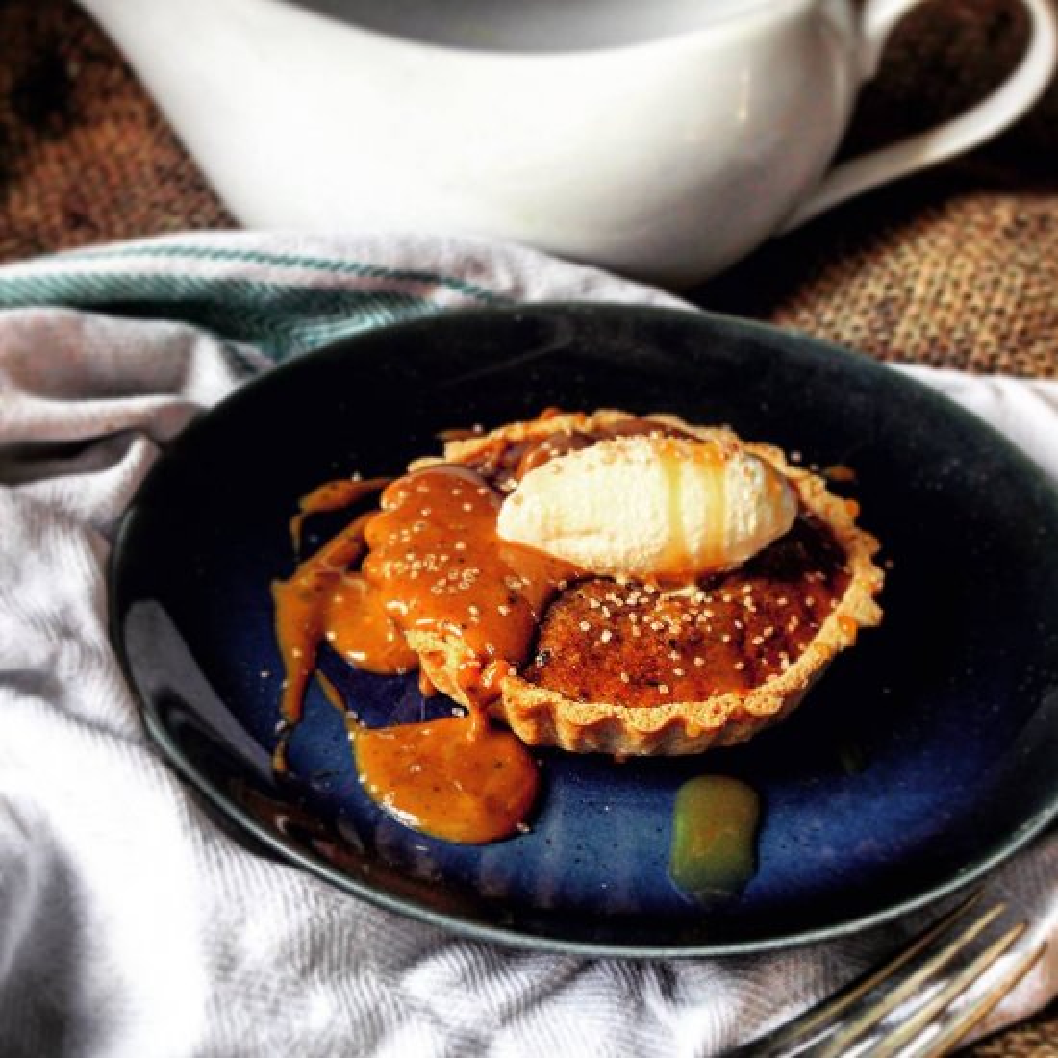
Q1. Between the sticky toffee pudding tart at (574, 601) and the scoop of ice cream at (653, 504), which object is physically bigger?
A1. the sticky toffee pudding tart

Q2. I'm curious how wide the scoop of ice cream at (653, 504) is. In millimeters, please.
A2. 29 mm

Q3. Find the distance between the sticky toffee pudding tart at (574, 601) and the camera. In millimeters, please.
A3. 528 mm

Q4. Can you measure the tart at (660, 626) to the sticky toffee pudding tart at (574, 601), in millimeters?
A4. 20 mm

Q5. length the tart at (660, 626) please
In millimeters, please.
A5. 100 mm

